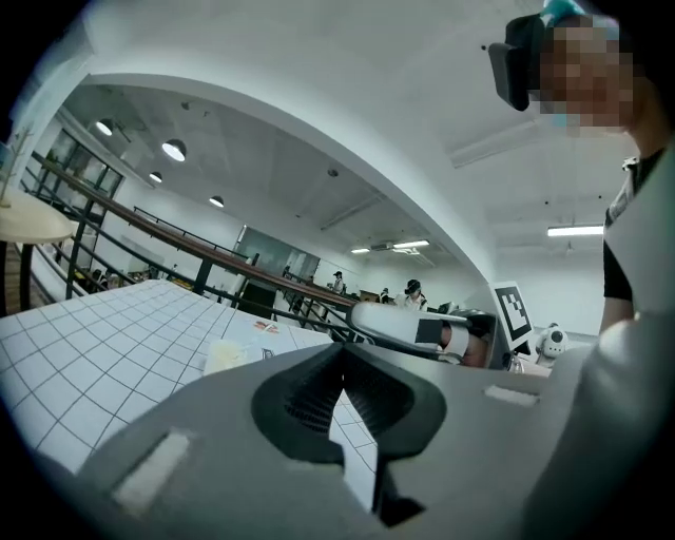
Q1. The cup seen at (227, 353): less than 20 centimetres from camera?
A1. nope

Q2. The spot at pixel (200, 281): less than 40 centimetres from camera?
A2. nope

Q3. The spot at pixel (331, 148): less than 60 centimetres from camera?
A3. nope

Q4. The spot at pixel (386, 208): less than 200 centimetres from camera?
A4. nope

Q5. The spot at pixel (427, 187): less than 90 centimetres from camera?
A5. nope

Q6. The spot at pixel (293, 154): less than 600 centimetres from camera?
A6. yep

